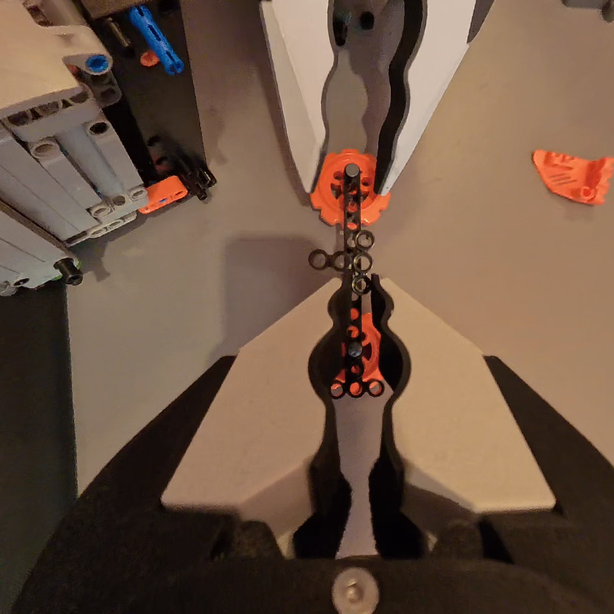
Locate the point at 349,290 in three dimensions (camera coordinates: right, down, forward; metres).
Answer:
(0.015, -0.005, 0.128)

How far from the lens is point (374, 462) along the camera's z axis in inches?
7.50

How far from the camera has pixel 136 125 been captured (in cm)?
15.7

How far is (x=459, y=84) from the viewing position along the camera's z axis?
0.215 metres

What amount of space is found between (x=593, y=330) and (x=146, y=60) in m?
0.224

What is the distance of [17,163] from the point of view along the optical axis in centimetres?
13.1

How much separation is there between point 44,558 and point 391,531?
0.539 ft

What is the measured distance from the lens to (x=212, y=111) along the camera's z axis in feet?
0.727

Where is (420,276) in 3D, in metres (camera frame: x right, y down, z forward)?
(0.061, -0.015, 0.202)

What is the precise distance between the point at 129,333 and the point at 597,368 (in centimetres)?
23.7

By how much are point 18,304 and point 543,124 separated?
27.5 centimetres

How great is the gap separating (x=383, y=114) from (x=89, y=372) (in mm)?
198

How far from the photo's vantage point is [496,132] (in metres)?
0.209

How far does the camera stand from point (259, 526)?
0.060 metres

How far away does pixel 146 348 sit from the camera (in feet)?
0.679

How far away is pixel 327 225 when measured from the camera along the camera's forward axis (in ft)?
0.683

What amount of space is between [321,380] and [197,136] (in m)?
0.137

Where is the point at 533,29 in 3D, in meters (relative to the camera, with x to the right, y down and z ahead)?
(0.131, -0.158, 0.216)
